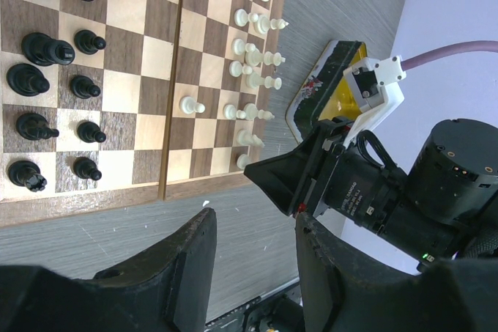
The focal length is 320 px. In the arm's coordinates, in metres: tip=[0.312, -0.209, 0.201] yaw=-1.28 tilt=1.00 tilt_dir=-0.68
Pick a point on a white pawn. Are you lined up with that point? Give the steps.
White pawn: pixel (192, 106)
Where the gripper would land, going straight down: (91, 154)
Gap right in the image ≈ 0.088 m
Gap up in the image ≈ 0.027 m
Image right, in the arm's axes = (cos(yaw), sin(yaw)) = (cos(-1.28), sin(-1.28)) = (0.287, -0.958)
Image up, in the arm's axes = (-sin(yaw), cos(yaw)) = (0.958, 0.287)
Move = gap right * image right + gap up * image up = 0.088 * (0.287, -0.958) + 0.027 * (0.958, 0.287) = (0.051, -0.077) m
New position = tip + move = (0.312, -0.209) + (0.051, -0.077) = (0.363, -0.286) m
Length of the move = sqrt(0.051^2 + (-0.077)^2) = 0.092 m
Lined up (within 0.02 m)? 0.092 >= 0.02, so no
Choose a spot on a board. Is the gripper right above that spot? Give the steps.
Board: pixel (202, 149)
Where the gripper would land, going straight down: (91, 154)
Gap right in the image ≈ 0.109 m
Gap up in the image ≈ -0.021 m
Image right, in the arm's axes = (cos(yaw), sin(yaw)) = (cos(-1.28), sin(-1.28)) = (0.287, -0.958)
Image up, in the arm's axes = (-sin(yaw), cos(yaw)) = (0.958, 0.287)
Move = gap right * image right + gap up * image up = 0.109 * (0.287, -0.958) + (-0.021) * (0.958, 0.287) = (0.011, -0.110) m
New position = tip + move = (0.312, -0.209) + (0.011, -0.110) = (0.323, -0.319) m
Length of the move = sqrt(0.011^2 + (-0.110)^2) = 0.111 m
Lined up (within 0.02 m)? 0.111 >= 0.02, so no
